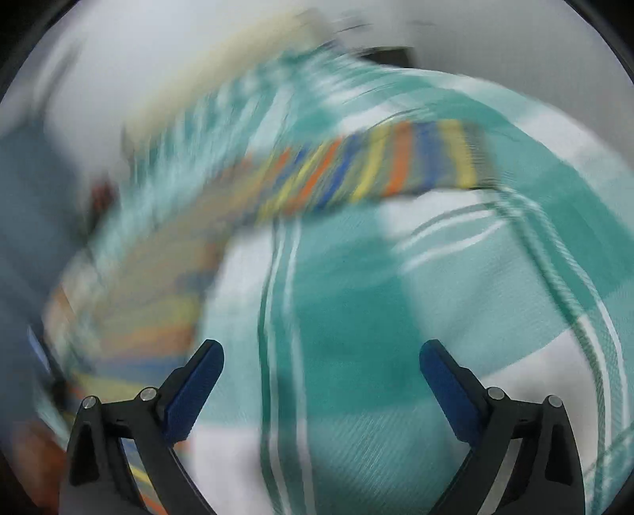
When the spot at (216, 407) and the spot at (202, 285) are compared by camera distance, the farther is the spot at (202, 285).
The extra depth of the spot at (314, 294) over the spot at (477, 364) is 6.8 cm.
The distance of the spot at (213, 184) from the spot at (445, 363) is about 41.7 cm.
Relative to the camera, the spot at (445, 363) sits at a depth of 8.0 cm.
